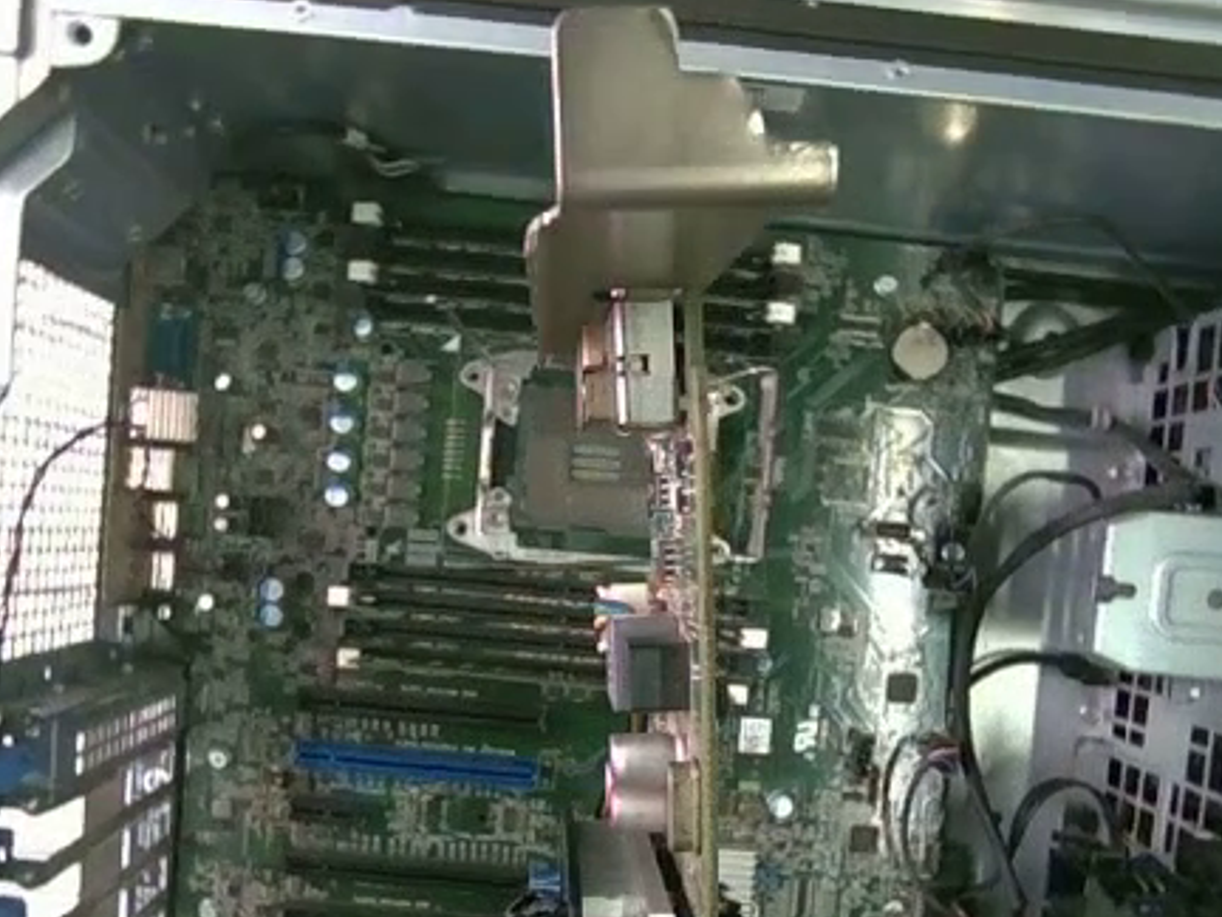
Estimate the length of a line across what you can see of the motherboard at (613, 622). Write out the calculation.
Actual size ~ 28.7 cm
Endpoints: (162, 614), (946, 628)
Size in the image = sqrt((946 - 162)**2 + (628 - 614)**2) = 784 px
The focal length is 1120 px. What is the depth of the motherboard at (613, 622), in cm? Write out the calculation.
Depth = focal length * actual size / size in the image = 1120 * 28.7 / 784 = 41.0 cm
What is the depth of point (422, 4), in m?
0.252
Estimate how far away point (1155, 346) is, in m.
0.412
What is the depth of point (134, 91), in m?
0.289
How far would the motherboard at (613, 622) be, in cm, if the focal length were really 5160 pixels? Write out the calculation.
Depth = focal length * actual size / size in the image = 5160 * 28.7 / 784 = 188.9 cm
